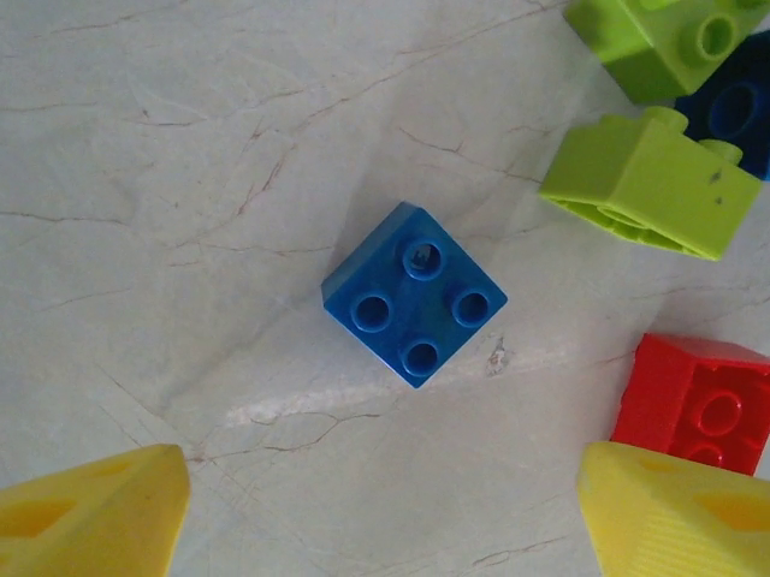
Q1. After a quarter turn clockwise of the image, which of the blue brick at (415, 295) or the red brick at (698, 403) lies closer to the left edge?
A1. The red brick

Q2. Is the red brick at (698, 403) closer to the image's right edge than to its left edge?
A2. Yes

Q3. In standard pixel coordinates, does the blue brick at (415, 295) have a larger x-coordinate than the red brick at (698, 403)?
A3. No

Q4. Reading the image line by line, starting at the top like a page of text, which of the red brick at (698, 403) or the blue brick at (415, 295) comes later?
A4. The red brick

